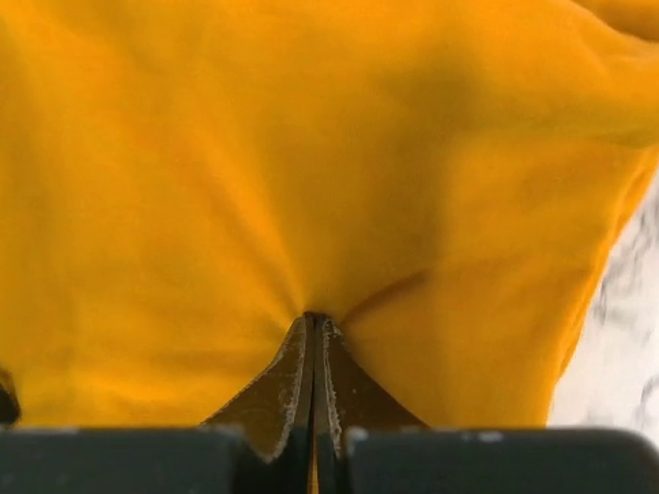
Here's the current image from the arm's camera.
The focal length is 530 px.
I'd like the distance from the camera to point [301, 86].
0.134 meters
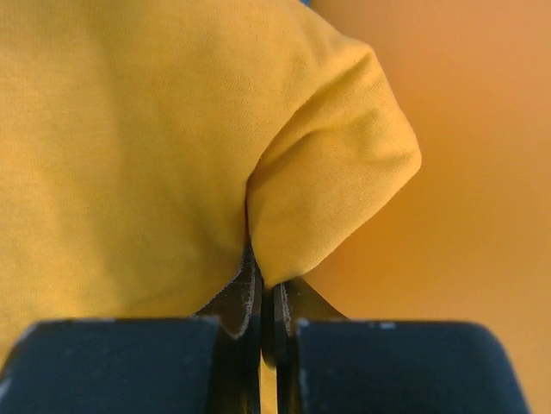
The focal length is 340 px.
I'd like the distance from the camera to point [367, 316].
0.198 meters
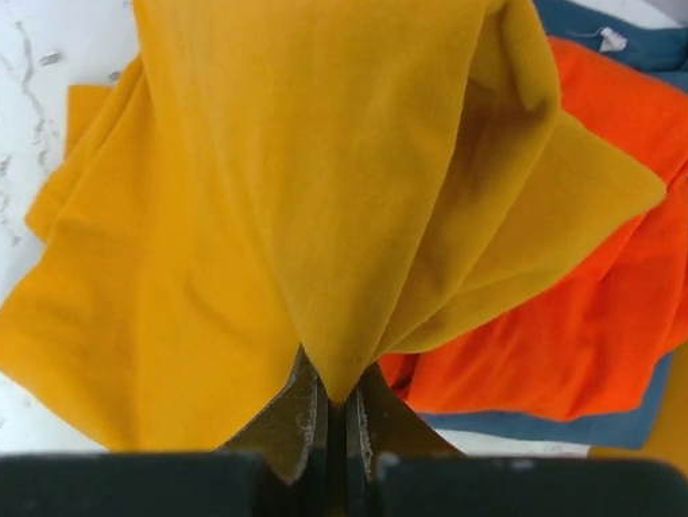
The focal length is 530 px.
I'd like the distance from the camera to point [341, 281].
0.115 meters
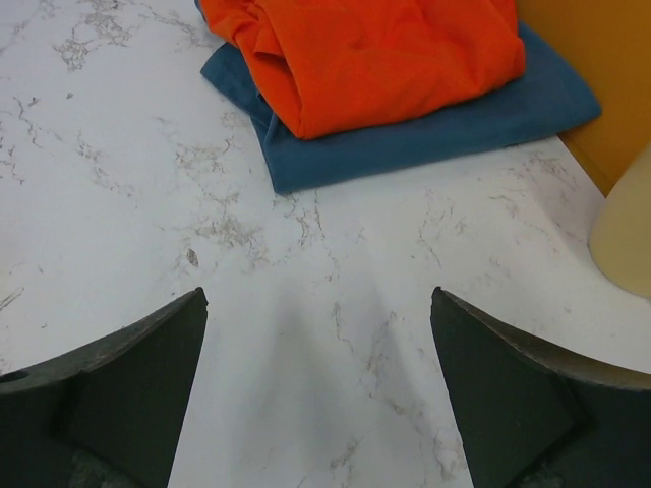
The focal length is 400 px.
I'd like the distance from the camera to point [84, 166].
0.276 meters
